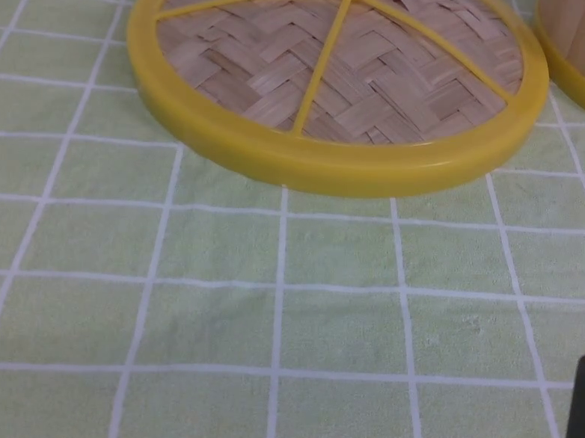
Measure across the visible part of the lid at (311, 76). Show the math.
Physical size ≈ 20.8 cm
Endpoints: (138, 76), (546, 76)
Apparent size = 546 - 138 = 408 px
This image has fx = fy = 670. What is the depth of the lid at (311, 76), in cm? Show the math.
Depth = focal length × physical size / apparent size = 670 × 20.8 / 408 = 34.2 cm
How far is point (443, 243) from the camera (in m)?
0.285
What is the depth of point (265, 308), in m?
0.248
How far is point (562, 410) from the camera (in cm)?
23.6
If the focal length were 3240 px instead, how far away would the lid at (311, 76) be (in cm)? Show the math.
Depth = focal length × physical size / apparent size = 3240 × 20.8 / 408 = 165.2 cm
